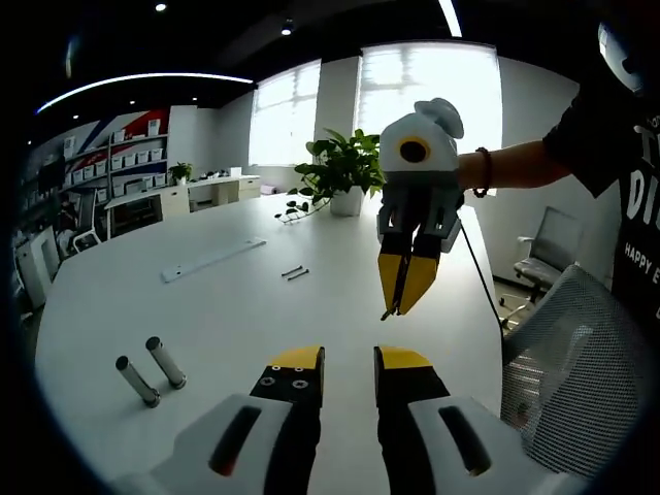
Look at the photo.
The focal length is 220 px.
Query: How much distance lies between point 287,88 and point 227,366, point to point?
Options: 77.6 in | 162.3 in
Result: 162.3 in
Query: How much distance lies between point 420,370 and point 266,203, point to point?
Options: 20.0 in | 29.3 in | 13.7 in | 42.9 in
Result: 42.9 in
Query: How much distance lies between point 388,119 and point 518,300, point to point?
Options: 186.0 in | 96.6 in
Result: 96.6 in
